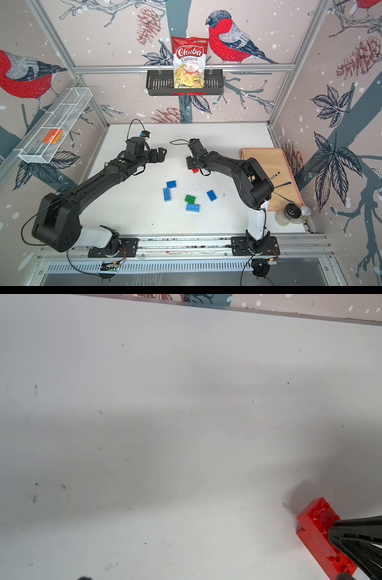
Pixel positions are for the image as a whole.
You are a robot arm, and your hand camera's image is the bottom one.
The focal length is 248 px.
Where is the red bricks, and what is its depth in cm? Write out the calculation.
Location: (323, 539)
Opposite edges: (305, 508), (353, 573)
Apparent size = √((353 - 305)² + (573 - 508)²) = 81 px
Real size ≈ 8.1 cm
Distance from the camera = focal length · real size / apparent size = 248 · 8.1 / 81 = 24.8 cm
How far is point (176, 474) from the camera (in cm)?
27.8
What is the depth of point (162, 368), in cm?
33.3
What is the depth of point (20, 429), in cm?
25.3
